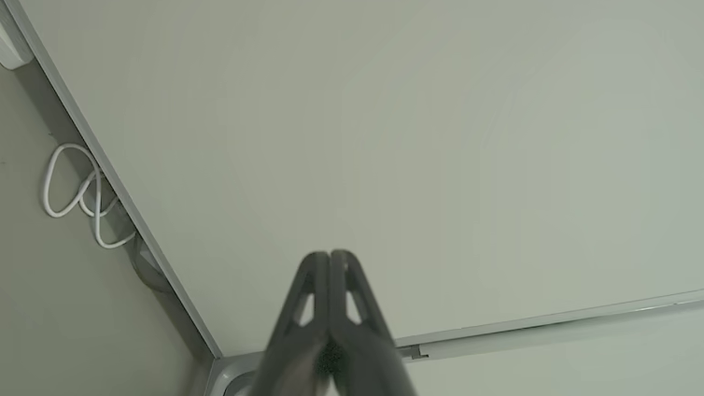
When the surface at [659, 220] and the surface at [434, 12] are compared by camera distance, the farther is the surface at [659, 220].
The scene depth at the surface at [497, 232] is 790 millimeters.
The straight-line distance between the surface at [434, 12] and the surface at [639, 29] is 276 millimeters.
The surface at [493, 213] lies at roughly 774 millimeters from the camera.
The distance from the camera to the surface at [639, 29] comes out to 630 millimeters.
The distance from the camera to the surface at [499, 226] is 784 millimeters.
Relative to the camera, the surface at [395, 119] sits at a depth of 702 millimeters.
